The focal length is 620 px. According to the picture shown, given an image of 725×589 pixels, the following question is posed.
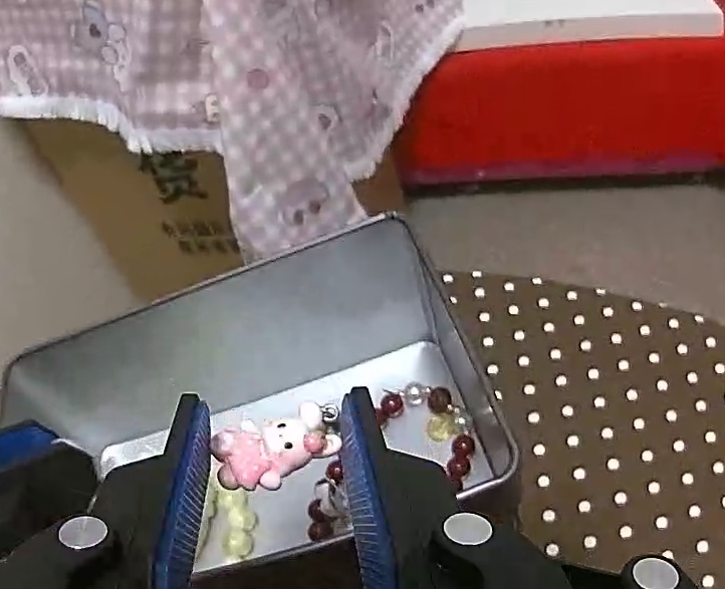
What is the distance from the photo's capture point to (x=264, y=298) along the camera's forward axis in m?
0.197

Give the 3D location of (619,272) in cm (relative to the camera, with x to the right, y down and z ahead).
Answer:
(48.7, -3.7, 110.3)

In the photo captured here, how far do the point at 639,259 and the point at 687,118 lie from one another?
28.6 centimetres

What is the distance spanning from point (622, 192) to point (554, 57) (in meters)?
0.355

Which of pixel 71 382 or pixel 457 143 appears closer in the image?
pixel 71 382

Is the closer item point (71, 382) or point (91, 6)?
point (71, 382)

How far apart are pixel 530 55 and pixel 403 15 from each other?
239 mm

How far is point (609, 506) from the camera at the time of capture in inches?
7.04

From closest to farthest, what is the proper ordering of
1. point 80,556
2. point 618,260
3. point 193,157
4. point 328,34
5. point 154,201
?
point 80,556, point 328,34, point 193,157, point 154,201, point 618,260

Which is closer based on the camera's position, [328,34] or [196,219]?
[328,34]

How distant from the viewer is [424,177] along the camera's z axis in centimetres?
126.9

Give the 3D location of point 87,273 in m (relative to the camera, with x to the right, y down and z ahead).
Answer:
(-0.477, -0.035, 1.008)

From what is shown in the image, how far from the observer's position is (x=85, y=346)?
190 mm

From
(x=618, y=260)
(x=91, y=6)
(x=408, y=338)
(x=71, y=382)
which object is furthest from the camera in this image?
(x=618, y=260)

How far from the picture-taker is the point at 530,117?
111.3 centimetres

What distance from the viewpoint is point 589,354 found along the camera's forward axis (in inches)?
8.50

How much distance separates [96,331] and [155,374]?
0.102 ft

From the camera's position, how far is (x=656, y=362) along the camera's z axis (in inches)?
8.13

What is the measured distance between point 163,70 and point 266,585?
628mm

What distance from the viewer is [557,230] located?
1.203 metres

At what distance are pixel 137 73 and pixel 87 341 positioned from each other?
0.546 metres

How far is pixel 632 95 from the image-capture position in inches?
40.56

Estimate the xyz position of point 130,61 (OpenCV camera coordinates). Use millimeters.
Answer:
(-259, -266, 635)
